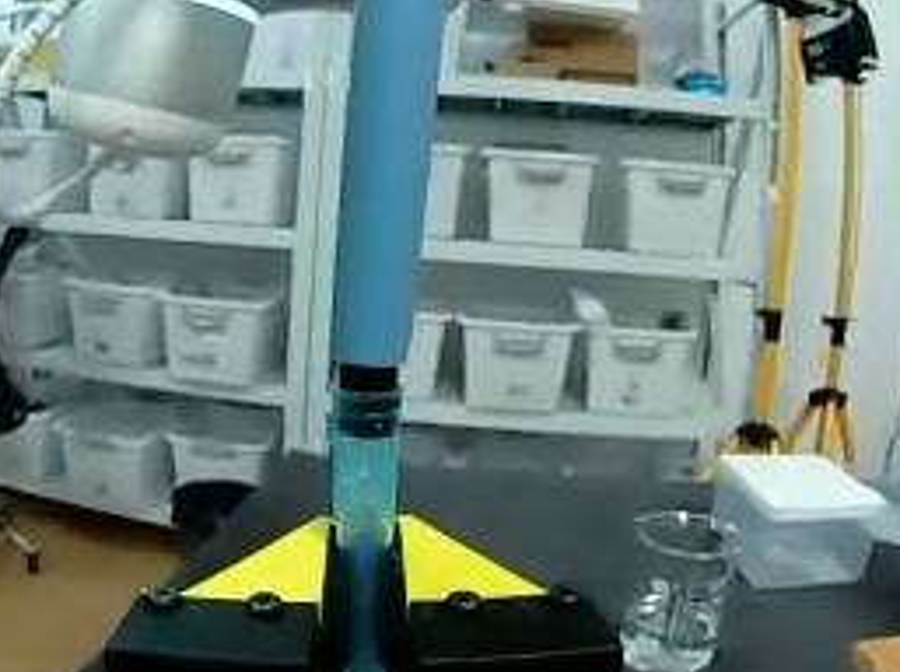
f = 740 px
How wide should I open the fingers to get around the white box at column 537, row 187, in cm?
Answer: 24.7 cm
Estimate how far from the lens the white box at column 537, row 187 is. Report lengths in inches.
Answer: 70.7 in
